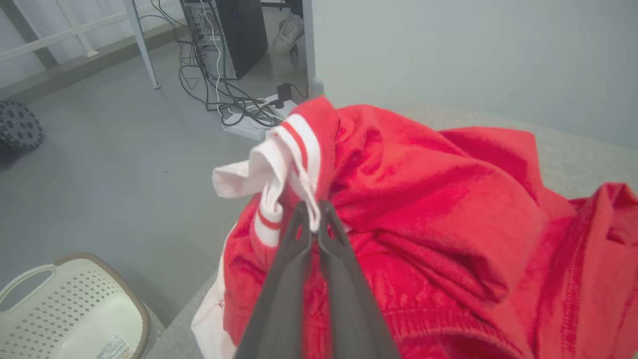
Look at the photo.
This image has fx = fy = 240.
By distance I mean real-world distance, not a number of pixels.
The distance of pixel (564, 149) from pixel (552, 75) is about 315 millimetres.
When pixel (564, 149) and pixel (79, 132) are compared by distance to the camera, the closer is pixel (564, 149).
From where the picture was taken, pixel (483, 173) is about 123 millimetres away.
The distance between the lens and pixel (552, 75) is 435 millimetres.
Relative to the camera, pixel (348, 86) sits at a depth of 667 millimetres.
From where the picture was taken, pixel (111, 218) is about 681 millimetres away.
The estimated distance from pixel (483, 173) to pixel (348, 86) is 612 millimetres.
The picture puts pixel (392, 93) at a depth of 618 millimetres.
